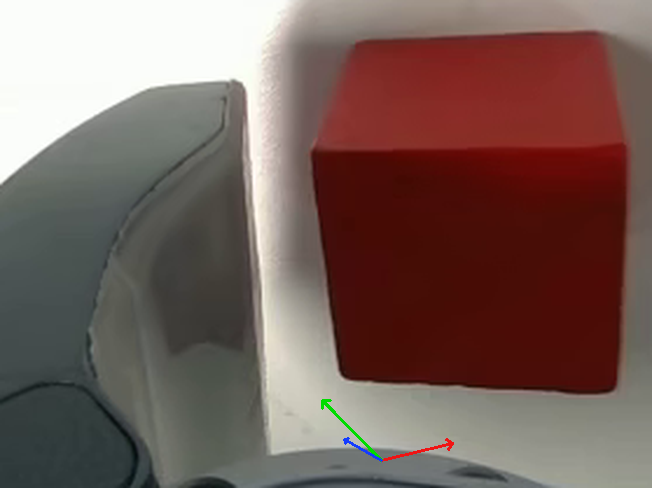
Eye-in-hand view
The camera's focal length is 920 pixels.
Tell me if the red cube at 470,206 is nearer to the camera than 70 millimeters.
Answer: no
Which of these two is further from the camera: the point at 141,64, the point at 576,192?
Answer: the point at 141,64
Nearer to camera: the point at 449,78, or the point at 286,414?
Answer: the point at 449,78
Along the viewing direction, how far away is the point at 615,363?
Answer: around 129 millimeters
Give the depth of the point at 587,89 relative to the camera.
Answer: around 127 millimeters
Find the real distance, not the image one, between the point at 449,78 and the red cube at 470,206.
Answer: around 26 millimeters
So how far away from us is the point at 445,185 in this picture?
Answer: around 120 millimeters
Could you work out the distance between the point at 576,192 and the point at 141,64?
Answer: around 84 millimeters
